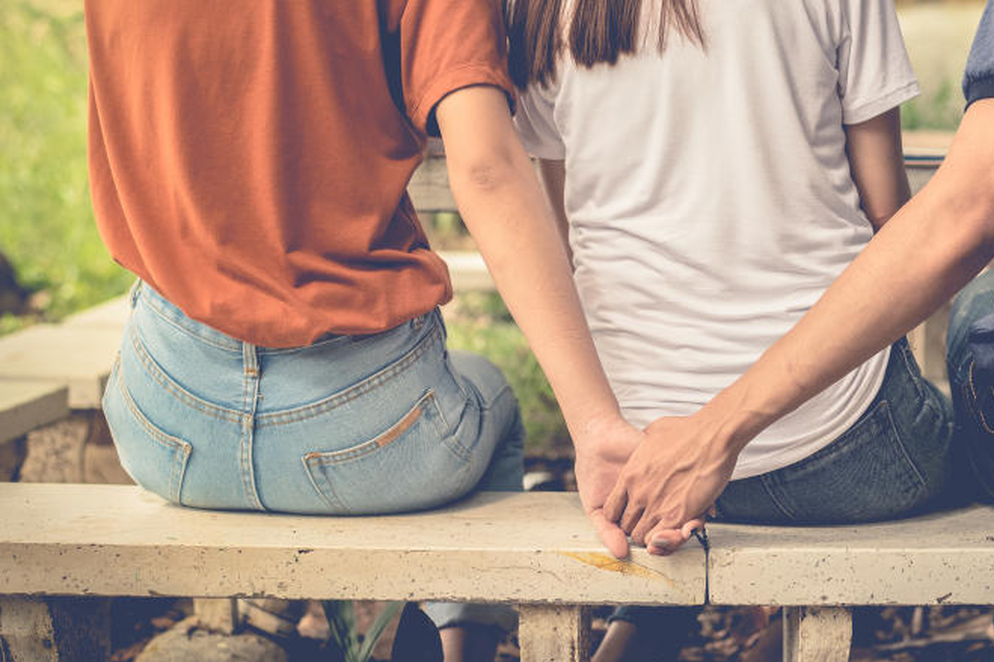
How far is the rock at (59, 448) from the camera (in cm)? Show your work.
Opposite edges: (26, 440), (89, 440)
Real size ~ 15.3 cm
Apparent size = 89 - 26 = 63 px
Focal length ~ 1250 px
Depth = focal length * real size / apparent size = 1250 * 15.3 / 63 = 303.6 cm
